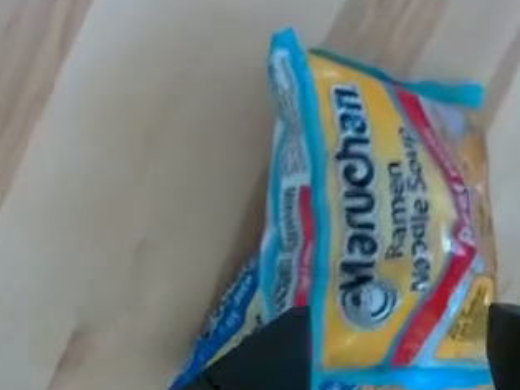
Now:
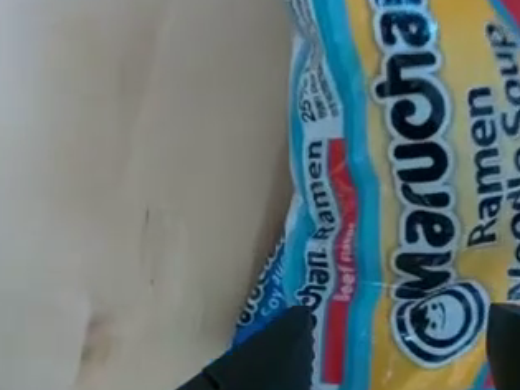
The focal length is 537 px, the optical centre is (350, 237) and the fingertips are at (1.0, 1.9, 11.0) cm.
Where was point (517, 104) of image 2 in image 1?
[416, 174]
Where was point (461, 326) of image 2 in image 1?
[382, 304]
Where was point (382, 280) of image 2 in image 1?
[330, 276]
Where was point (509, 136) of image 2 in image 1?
[411, 191]
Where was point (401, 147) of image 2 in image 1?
[348, 192]
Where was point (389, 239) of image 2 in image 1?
[336, 250]
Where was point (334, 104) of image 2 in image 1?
[305, 164]
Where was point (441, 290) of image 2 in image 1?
[368, 283]
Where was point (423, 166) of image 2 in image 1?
[360, 204]
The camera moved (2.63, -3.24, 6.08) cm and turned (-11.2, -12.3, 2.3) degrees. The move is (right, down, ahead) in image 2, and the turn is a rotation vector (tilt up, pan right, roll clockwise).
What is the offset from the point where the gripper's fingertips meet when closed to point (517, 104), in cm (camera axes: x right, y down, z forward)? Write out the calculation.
Match in image 1: (416, 174)
Lens distortion: small
Corrected for the turn = (416, 174) rotated by (11.2, 12.3, -2.3) degrees = (539, 51)
Disparity in y = 51 - 104 = -53 px
Pixels from centre = 51 - 237 = -186 px
Depth = (focal length * move down - pixels from centre * move ahead) / disparity = (537 * (-3.24) - (-186) * 6.08) / (-53) = (-1739.88 - (-1130.88)) / (-53) = -609 / (-53) = 11.5 cm
Right of the camera = (x - centre x) * depth / focal length = (517 - 350) * 11.5 / 537 = 3.6 cm
Down from the camera = (y - centre y) * depth / focal length = (104 - 237) * 11.5 / 537 = -2.8 cm
From the fingertips = (right, down, depth) - fingertips = (3.6, -2.8, 11.5) - (1.0, 1.9, 11.0) = (2.6, -4.7, 0.5) cm
If I closed now, would that point be between the fingertips? no
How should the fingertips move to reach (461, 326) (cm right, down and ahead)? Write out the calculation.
Match in image 1: (382, 304)
Lens distortion: small
Corrected for the turn = (382, 304) rotated by (11.2, 12.3, -2.3) degrees = (502, 195)
Disparity in y = 195 - 326 = -131 px
Pixels from centre = 195 - 237 = -42 px
Depth = (focal length * move down - pixels from centre * move ahead) / disparity = (537 * (-3.24) - (-42) * 6.08) / (-131) = (-1739.88 - (-255.36)) / (-131) = -1484.52 / (-131) = 11.3 cm
Right of the camera = (x - centre x) * depth / focal length = (461 - 350) * 11.3 / 537 = 2.3 cm
Down from the camera = (y - centre y) * depth / focal length = (326 - 237) * 11.3 / 537 = 1.9 cm
From the fingertips = (right, down, depth) - fingertips = (2.3, 1.9, 11.3) - (1.0, 1.9, 11.0) = (1.3, 0.0, 0.3) cm
If I closed now, would that point be between the fingertips? yes
